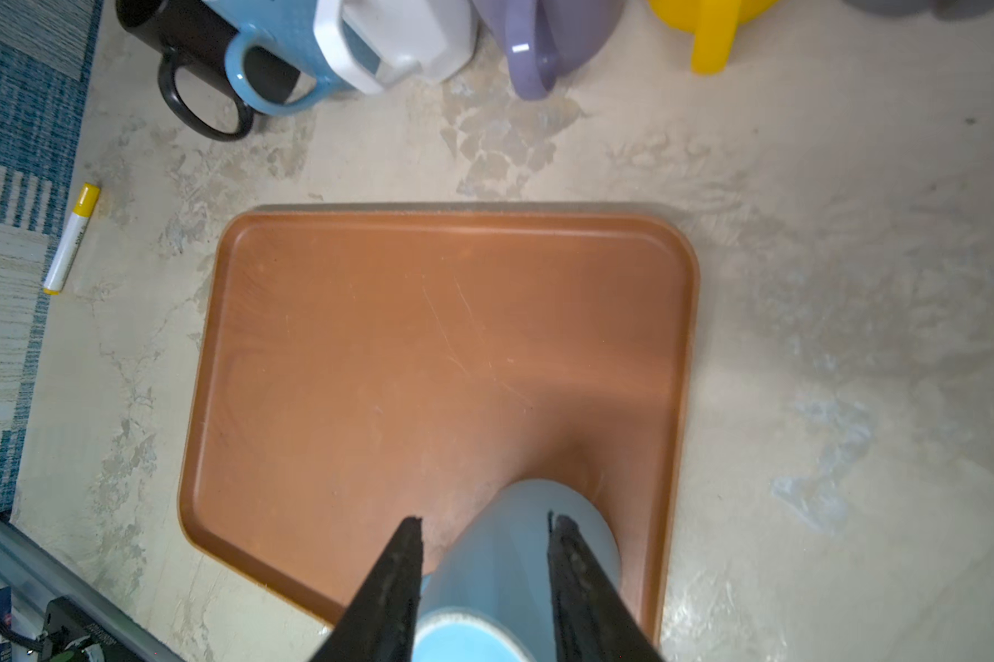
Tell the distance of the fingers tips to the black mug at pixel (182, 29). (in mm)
369 mm.

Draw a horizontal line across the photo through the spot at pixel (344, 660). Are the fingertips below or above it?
Above.

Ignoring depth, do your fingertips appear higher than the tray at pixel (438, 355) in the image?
No.

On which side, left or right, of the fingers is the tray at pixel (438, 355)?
Left.

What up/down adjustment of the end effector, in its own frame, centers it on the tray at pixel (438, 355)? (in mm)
Down 40 mm.

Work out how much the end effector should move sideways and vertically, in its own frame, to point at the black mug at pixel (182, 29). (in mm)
Left 210 mm and up 146 mm.

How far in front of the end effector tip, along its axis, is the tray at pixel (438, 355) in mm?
156 mm.

